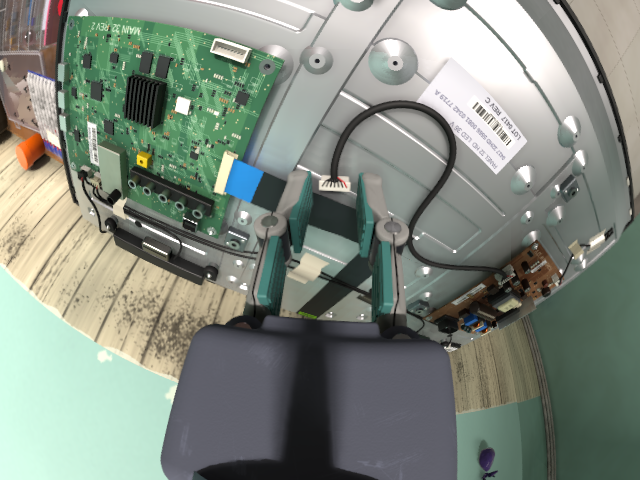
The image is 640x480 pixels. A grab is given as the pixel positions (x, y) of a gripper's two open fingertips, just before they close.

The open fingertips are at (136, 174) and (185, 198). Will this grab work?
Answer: No

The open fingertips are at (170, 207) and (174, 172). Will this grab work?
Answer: Yes

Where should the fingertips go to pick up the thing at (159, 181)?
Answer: [[169, 207], [171, 172]]

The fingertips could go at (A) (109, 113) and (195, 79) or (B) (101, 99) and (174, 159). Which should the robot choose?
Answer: A

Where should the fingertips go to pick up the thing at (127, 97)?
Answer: [[121, 91], [175, 110]]

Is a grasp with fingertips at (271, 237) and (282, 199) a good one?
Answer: No

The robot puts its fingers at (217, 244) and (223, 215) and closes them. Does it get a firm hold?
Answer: No

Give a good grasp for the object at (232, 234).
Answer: [[231, 257], [244, 212]]

